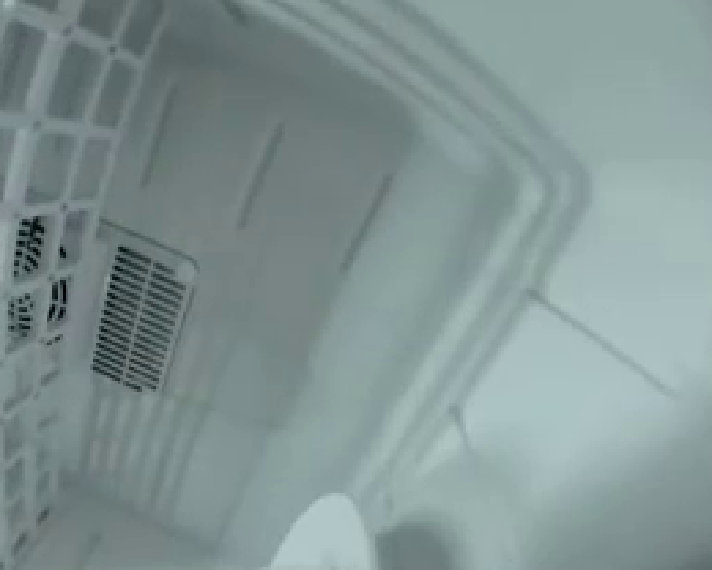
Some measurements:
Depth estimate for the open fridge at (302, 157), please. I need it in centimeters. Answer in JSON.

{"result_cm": 20.3}

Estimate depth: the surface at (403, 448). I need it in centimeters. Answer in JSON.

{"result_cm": 20.1}

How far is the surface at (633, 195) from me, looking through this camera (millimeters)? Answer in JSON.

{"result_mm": 119}

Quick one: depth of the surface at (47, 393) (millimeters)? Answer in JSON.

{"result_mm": 236}

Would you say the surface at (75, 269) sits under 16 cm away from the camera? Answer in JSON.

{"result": false}

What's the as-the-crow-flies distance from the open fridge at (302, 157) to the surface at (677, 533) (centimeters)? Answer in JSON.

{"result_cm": 20.1}

